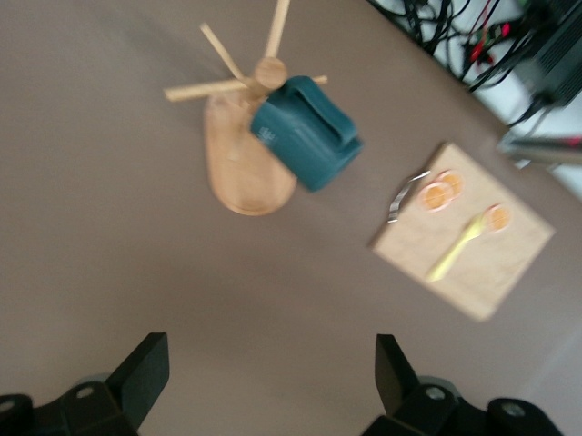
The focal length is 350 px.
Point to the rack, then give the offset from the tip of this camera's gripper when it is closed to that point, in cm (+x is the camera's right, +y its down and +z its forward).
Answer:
[237, 172], offset (-8.1, -14.3, 40.8)

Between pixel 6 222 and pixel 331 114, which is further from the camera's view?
pixel 6 222

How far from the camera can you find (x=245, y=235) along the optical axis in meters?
0.613

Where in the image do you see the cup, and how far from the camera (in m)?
[305, 131], 0.340 m

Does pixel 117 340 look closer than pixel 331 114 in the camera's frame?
No

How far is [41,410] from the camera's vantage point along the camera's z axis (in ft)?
0.344

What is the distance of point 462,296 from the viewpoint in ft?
2.417

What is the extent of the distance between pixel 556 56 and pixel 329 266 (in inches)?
21.04

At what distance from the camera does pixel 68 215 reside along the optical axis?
0.541 m

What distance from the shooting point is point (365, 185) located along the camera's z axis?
0.639 meters

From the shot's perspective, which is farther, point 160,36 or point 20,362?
point 20,362

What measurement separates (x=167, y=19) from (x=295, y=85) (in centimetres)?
30.5

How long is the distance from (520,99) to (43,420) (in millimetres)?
811

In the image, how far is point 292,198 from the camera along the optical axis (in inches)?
24.20

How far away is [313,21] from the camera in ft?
1.805

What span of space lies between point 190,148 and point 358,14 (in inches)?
13.57

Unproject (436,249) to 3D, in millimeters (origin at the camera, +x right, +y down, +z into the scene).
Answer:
(281, 54, 690)

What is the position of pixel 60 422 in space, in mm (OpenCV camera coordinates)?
(-65, 56, 97)

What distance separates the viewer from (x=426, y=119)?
2.079 ft
